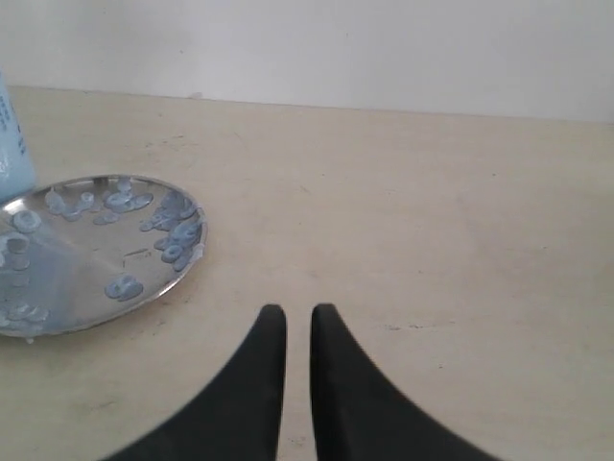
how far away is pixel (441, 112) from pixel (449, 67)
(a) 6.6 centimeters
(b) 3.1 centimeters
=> a
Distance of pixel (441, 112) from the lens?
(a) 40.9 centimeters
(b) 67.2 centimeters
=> b
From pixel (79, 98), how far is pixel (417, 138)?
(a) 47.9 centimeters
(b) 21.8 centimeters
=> a
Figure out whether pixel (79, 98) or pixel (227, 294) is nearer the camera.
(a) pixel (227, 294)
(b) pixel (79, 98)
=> a
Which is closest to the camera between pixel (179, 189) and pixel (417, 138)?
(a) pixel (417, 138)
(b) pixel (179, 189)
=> b
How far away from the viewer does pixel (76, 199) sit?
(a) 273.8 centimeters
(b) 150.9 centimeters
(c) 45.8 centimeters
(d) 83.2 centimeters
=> c
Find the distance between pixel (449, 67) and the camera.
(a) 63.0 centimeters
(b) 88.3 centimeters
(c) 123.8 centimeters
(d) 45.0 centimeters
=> a
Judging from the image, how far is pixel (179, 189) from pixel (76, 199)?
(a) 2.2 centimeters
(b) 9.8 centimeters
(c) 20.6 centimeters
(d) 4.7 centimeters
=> b
